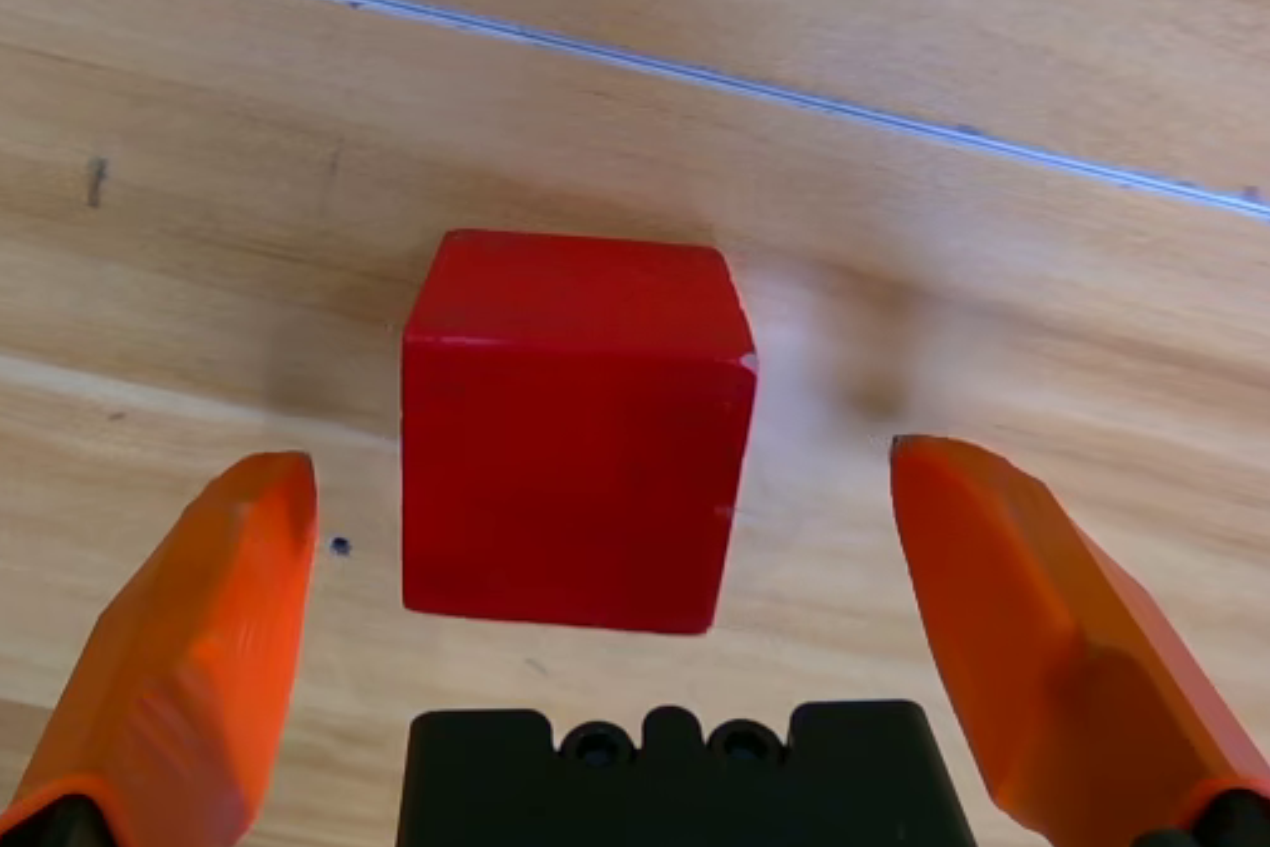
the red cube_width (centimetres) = 4
